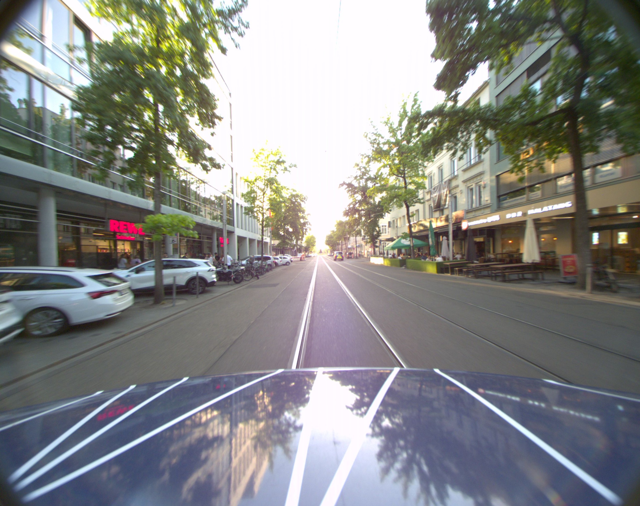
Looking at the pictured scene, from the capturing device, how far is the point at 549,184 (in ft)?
43.0

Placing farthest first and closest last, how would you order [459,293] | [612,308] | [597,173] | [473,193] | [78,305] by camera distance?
[473,193] > [597,173] > [459,293] > [612,308] > [78,305]

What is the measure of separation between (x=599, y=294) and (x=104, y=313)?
14710 millimetres

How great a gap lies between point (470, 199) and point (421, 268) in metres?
8.35

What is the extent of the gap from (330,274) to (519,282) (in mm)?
10820

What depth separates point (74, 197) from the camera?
8.53 metres

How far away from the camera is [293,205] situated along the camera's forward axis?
34961 millimetres

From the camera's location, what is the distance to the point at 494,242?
56.6 feet

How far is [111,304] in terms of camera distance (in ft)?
17.9

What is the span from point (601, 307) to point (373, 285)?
741 cm

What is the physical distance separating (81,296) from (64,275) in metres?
1.00

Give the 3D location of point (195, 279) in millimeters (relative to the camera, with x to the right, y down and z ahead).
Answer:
(-5356, 1022, 9580)

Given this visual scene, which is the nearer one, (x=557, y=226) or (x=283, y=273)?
(x=557, y=226)

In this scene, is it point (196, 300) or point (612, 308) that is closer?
point (612, 308)

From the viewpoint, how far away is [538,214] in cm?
1127

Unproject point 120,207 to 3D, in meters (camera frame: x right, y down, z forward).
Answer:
(-9.41, -2.25, 10.51)

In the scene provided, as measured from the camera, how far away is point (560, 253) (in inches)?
492

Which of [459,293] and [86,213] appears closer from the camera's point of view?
[459,293]

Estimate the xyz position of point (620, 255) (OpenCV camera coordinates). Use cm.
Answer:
(1566, 1, 1175)

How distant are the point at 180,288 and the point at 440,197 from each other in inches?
1007

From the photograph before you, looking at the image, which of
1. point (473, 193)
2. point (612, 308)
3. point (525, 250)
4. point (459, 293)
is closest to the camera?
point (612, 308)

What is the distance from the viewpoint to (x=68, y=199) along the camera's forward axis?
9.07 meters

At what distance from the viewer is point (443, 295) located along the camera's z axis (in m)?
8.45
